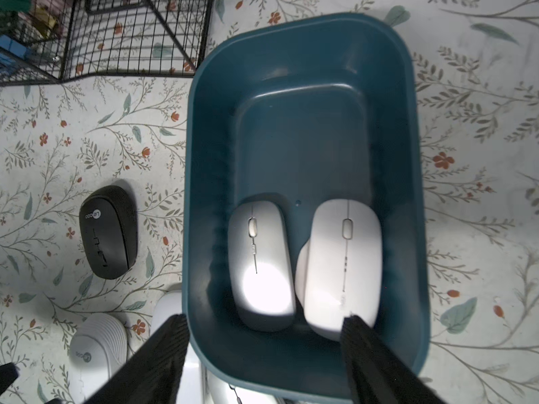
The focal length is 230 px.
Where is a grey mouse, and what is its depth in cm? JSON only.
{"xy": [260, 265], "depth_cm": 20.1}
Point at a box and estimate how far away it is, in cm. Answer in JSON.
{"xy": [303, 139], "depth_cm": 22.5}
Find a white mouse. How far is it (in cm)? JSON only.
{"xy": [343, 262], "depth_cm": 18.4}
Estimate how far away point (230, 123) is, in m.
0.235
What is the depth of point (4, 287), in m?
0.312
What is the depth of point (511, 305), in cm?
17.6
